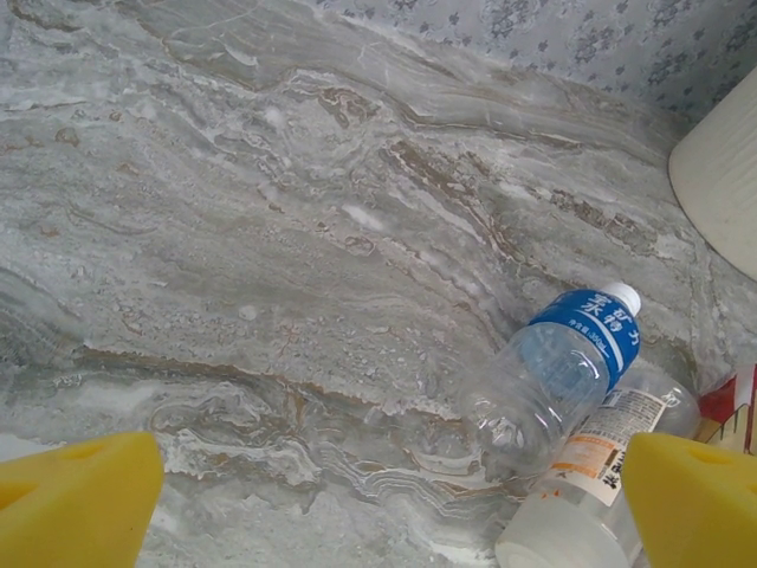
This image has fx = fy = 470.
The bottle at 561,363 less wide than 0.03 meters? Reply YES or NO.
NO

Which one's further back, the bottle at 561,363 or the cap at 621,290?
the cap

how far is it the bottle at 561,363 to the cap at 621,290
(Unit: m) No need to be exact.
about 0.09 meters

